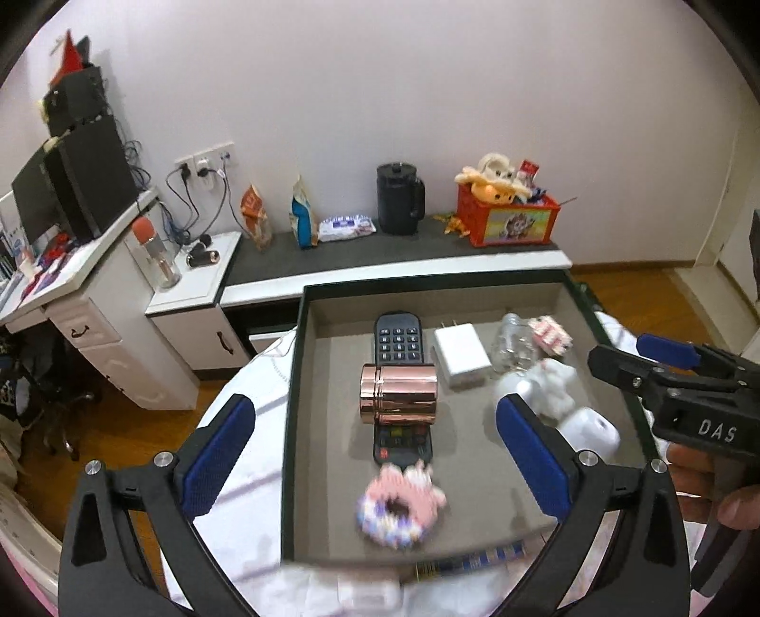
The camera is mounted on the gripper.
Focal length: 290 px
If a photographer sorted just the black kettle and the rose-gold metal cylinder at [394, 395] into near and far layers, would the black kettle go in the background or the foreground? the background
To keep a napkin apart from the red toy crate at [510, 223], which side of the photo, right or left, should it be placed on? left
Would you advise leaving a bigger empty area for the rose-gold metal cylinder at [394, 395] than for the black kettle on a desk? no
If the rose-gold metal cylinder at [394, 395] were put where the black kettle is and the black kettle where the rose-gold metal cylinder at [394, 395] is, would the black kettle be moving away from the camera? no
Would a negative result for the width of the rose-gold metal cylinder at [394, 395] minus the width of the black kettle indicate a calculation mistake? no
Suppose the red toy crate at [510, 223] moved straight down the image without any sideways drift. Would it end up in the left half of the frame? no
